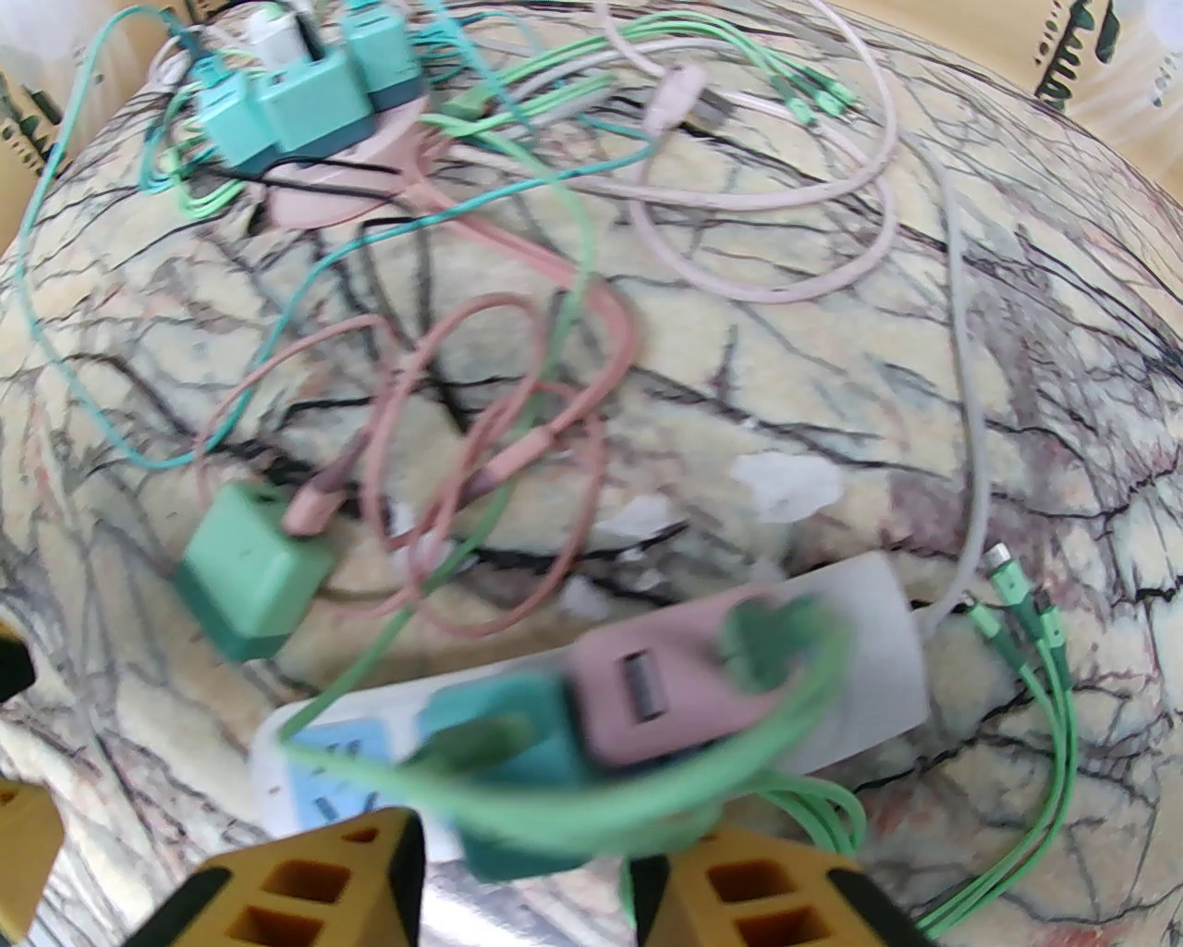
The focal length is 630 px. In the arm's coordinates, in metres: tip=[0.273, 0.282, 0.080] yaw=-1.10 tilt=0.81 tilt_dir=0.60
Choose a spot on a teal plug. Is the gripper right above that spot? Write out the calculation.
Teal plug: at (248, 580)
Where the gripper would land: (553, 780)
Gap right in the image ≈ -0.095 m
Gap up in the image ≈ 0.045 m
Image right, in the arm's axes = (cos(yaw), sin(yaw)) = (cos(-1.10), sin(-1.10)) = (0.454, -0.891)
Image up, in the arm's axes = (-sin(yaw), cos(yaw)) = (0.891, 0.454)
Move = gap right × image right + gap up × image up = -0.095 × (0.454, -0.891) + 0.045 × (0.891, 0.454) = (-0.003, 0.105) m
New position = tip + move = (0.273, 0.282) + (-0.003, 0.105) = (0.270, 0.387) m
Length of the move = √((-0.003)² + 0.105²) = 0.105 m
Lined up (within 0.02 m)? 0.105 ≥ 0.02, so no
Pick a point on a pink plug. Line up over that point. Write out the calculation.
Pink plug: at (318, 501)
Where the gripper would land: (553, 780)
Gap right in the image ≈ -0.072 m
Gap up in the image ≈ 0.068 m
Image right, in the arm's axes = (cos(yaw), sin(yaw)) = (cos(-1.10), sin(-1.10)) = (0.454, -0.891)
Image up, in the arm's axes = (-sin(yaw), cos(yaw)) = (0.891, 0.454)
Move = gap right × image right + gap up × image up = -0.072 × (0.454, -0.891) + 0.068 × (0.891, 0.454) = (0.028, 0.095) m
New position = tip + move = (0.273, 0.282) + (0.028, 0.095) = (0.301, 0.377) m
Length of the move = √(0.028² + 0.095²) = 0.099 m
Lined up before the move (within 0.02 m)? 0.099 ≥ 0.02, so no
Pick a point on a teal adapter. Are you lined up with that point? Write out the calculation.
Teal adapter: at (314, 104)
Where the gripper would land: (553, 780)
Gap right in the image ≈ -0.094 m
Gap up in the image ≈ 0.228 m
Image right, in the arm's axes = (cos(yaw), sin(yaw)) = (cos(-1.10), sin(-1.10)) = (0.454, -0.891)
Image up, in the arm's axes = (-sin(yaw), cos(yaw)) = (0.891, 0.454)
Move = gap right × image right + gap up × image up = -0.094 × (0.454, -0.891) + 0.228 × (0.891, 0.454) = (0.160, 0.187) m
New position = tip + move = (0.273, 0.282) + (0.160, 0.187) = (0.433, 0.469) m
Length of the move = √(0.160² + 0.187²) = 0.246 m
Lined up (within 0.02 m)? 0.246 ≥ 0.02, so no
